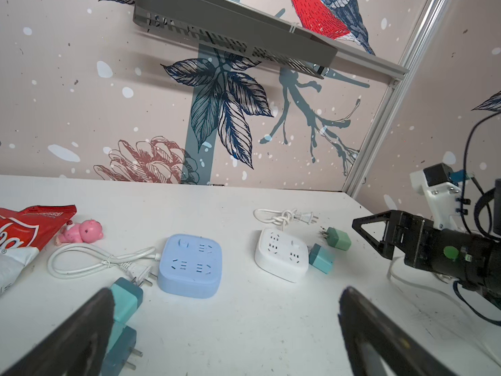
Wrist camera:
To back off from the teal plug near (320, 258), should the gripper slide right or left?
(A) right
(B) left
B
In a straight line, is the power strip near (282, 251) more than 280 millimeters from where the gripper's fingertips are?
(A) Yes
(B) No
A
